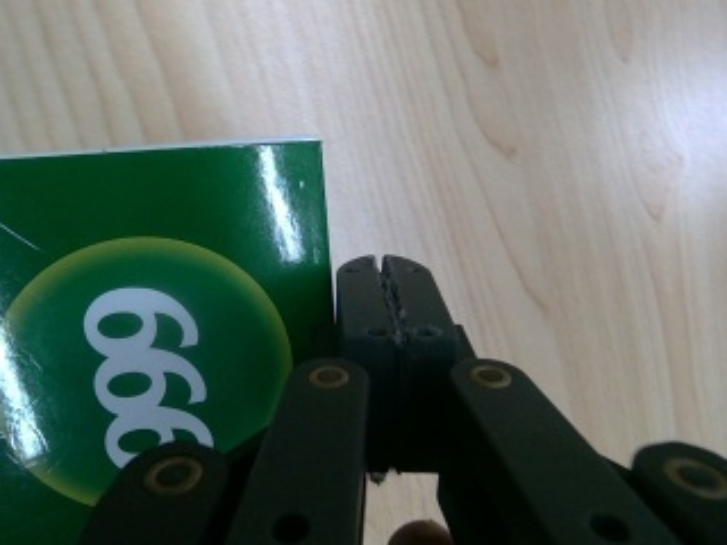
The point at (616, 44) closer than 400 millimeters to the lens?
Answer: Yes
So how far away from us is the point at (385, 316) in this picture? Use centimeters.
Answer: The camera is 9.0 centimeters from the point at (385, 316).
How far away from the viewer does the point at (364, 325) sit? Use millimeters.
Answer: About 86 millimeters from the camera.
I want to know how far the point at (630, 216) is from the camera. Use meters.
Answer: Approximately 0.211 meters.
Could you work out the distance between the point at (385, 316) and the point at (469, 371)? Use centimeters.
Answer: They're about 1.9 centimeters apart.
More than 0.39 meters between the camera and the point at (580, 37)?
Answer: No
